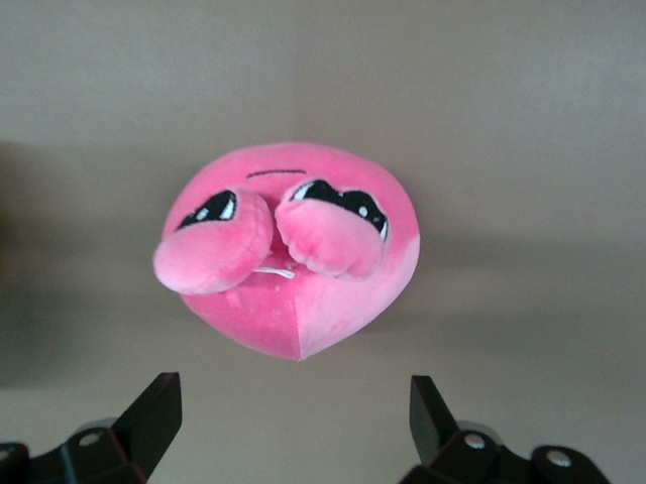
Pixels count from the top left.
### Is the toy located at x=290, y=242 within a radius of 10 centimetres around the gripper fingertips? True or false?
True.

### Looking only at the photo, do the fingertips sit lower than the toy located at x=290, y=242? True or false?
True.

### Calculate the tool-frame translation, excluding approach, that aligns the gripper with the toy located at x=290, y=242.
0.5 centimetres left / 5.8 centimetres up.

